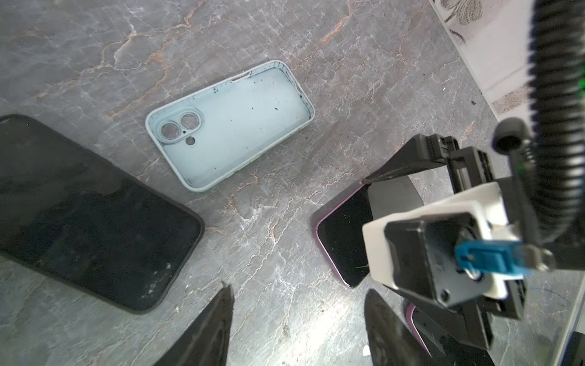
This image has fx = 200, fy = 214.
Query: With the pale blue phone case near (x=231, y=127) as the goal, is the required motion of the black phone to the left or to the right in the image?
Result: Right
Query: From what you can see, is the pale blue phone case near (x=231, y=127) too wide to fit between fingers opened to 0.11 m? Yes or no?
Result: No
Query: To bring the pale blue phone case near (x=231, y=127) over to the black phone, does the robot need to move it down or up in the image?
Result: Down
